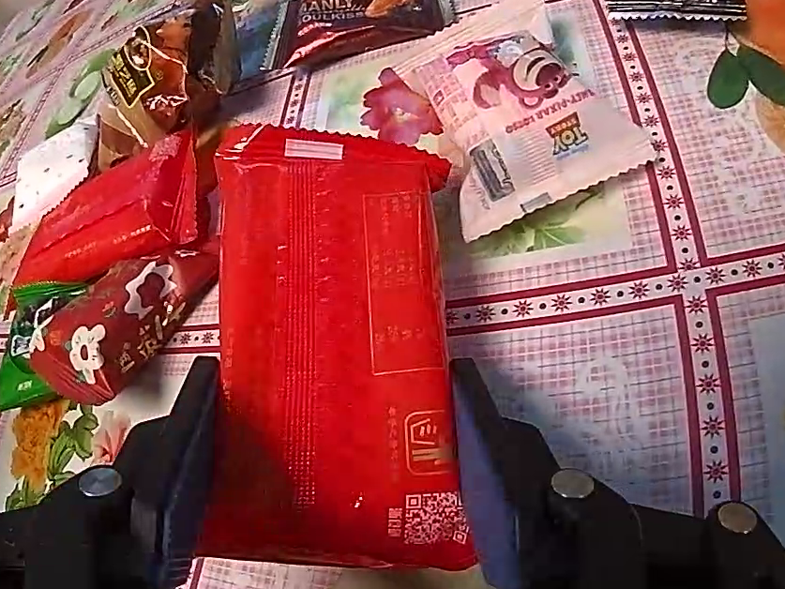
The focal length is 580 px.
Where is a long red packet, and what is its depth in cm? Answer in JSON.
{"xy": [328, 324], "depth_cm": 11.6}
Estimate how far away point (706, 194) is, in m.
0.121
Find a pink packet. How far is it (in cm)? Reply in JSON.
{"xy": [526, 109], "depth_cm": 13.8}
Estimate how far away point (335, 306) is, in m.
0.119
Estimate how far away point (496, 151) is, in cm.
13.9
